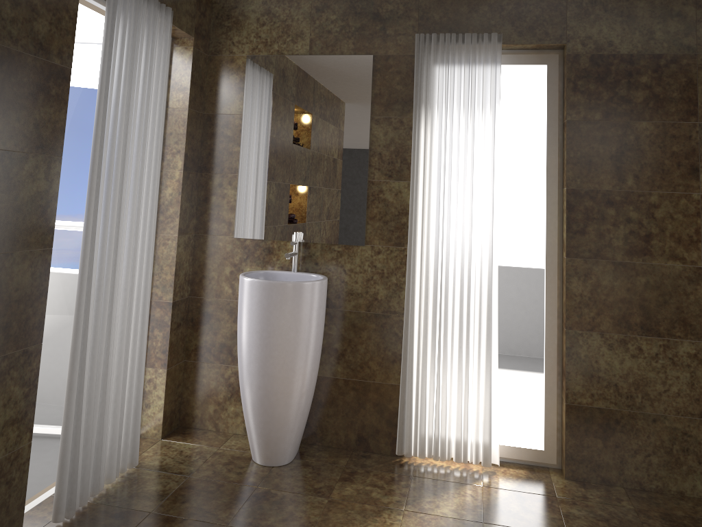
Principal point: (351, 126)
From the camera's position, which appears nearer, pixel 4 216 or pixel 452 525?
pixel 4 216

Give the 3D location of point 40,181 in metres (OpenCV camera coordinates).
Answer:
(-1.17, 0.21, 2.24)

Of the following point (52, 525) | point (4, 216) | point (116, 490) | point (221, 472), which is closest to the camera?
point (4, 216)

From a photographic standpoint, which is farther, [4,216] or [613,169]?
[613,169]

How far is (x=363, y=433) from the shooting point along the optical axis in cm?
314

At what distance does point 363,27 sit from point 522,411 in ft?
8.97

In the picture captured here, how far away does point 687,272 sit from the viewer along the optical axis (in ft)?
9.58

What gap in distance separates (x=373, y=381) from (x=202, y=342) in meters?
1.00

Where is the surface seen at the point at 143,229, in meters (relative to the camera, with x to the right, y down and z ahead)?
(-1.00, 0.49, 2.87)

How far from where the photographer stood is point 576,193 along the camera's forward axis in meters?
3.07

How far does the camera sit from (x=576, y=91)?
314cm

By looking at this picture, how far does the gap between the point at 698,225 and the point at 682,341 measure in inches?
22.4

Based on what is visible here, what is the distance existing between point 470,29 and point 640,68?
35.5 inches

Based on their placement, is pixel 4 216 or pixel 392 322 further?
pixel 392 322

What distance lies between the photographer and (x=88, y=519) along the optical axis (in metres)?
2.36

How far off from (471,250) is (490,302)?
28cm

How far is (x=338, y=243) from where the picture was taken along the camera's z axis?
10.8 feet

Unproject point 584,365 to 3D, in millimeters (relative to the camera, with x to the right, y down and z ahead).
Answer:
(1167, 1191, 2963)

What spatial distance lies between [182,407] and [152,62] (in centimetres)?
196

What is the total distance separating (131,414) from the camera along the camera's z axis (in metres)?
2.80

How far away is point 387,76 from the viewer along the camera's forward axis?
3362mm

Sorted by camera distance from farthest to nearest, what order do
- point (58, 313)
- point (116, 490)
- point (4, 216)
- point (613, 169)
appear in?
point (58, 313) → point (613, 169) → point (116, 490) → point (4, 216)

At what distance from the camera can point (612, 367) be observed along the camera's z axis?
2.94 metres
